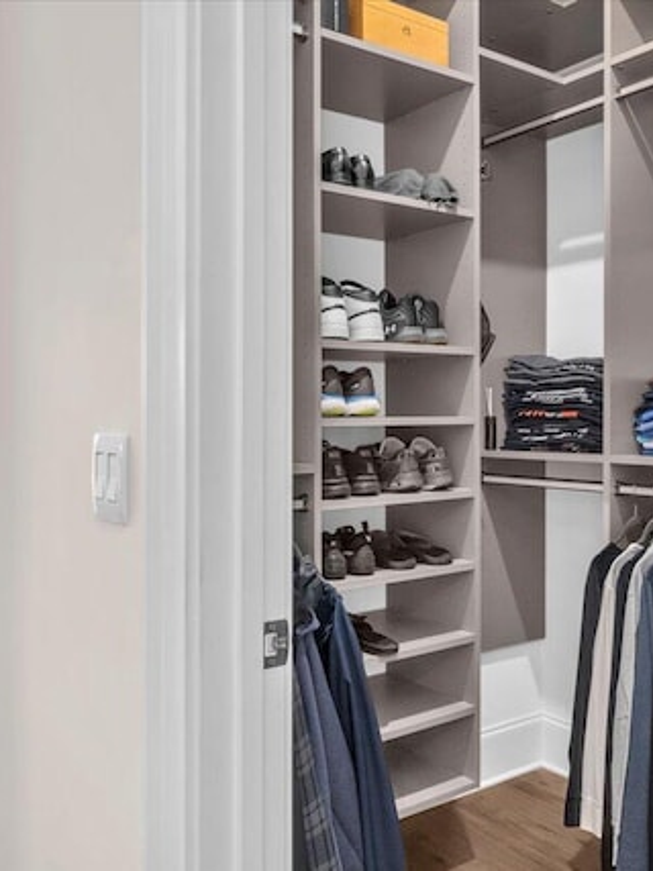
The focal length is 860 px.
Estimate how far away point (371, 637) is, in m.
2.19
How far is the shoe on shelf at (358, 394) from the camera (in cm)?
223.4
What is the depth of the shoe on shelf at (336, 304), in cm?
210.9
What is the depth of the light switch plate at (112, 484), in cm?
101.0
